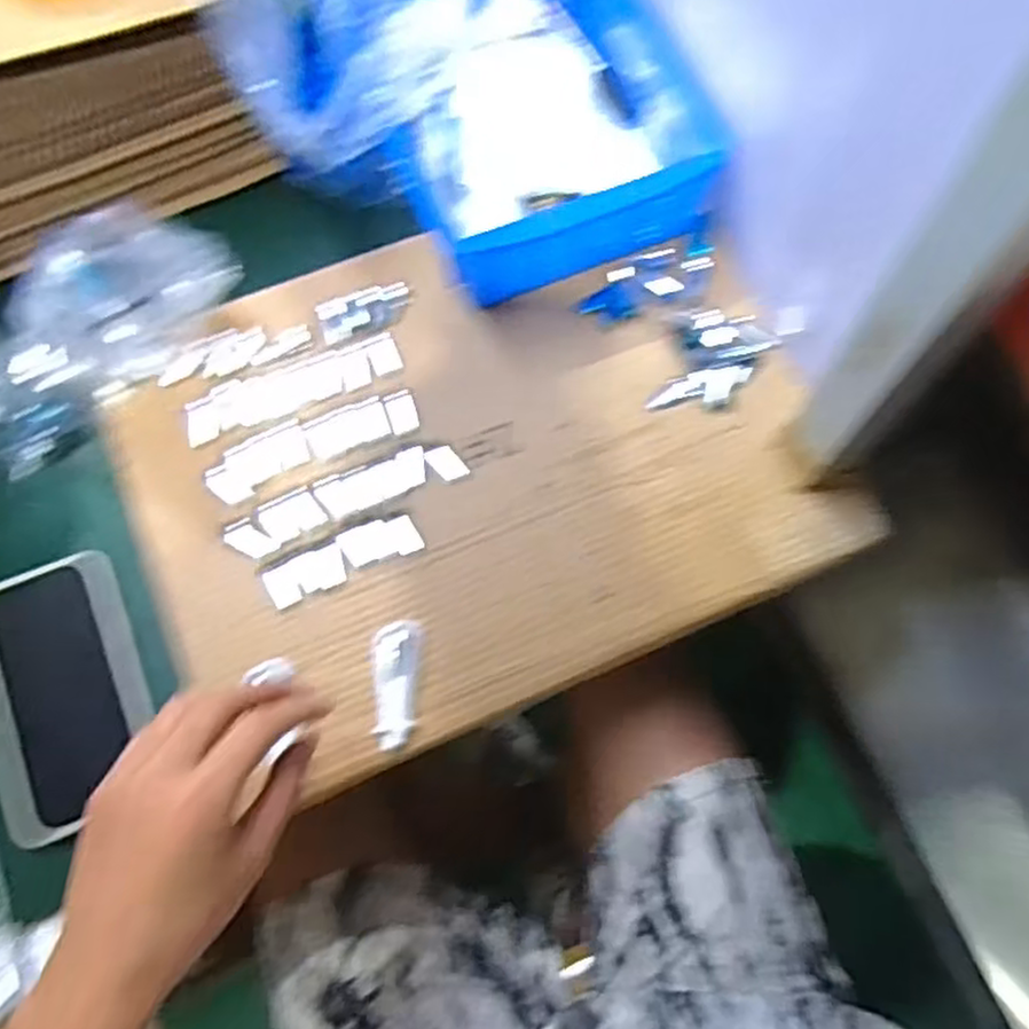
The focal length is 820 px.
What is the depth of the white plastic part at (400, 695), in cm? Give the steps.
Edges: (396, 621), (396, 752)
Real span ~ 8.4 cm
Apparent span = 752 - 621 = 131 px
Depth = focal length * real span / apparent span = 820 * 8.4 / 131 = 52.6 cm
